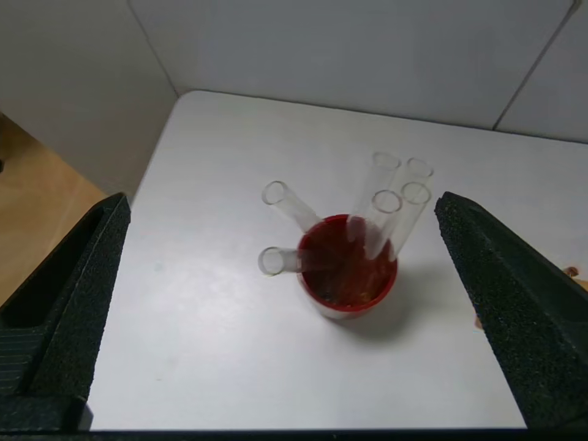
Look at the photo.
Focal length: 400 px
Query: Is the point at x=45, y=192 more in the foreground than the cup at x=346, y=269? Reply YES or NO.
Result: NO
